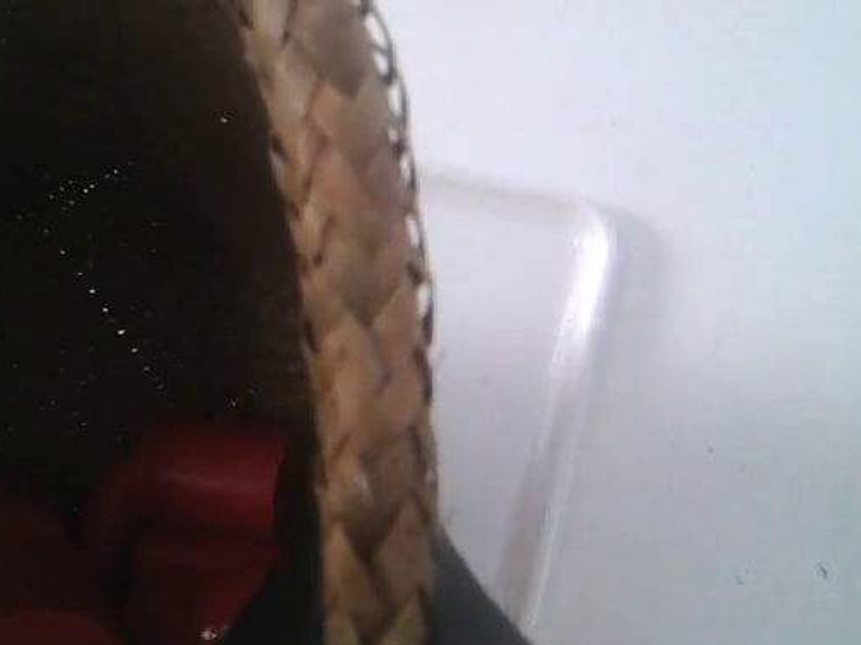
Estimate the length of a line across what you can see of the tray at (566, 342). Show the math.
True size ≈ 20.2 cm
Edges: (517, 194), (539, 608)
Size in pixels = √((539 − 517)² + (608 − 194)²) = 415 px
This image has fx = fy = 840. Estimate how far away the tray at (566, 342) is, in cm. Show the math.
Distance from the camera = focal length × true size / size in pixels = 840 × 20.2 / 415 = 40.9 cm
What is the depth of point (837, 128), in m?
0.43
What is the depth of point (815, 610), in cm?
34.3
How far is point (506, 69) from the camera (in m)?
0.46
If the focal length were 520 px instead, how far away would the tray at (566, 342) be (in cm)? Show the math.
Distance from the camera = focal length × true size / size in pixels = 520 × 20.2 / 415 = 25.3 cm
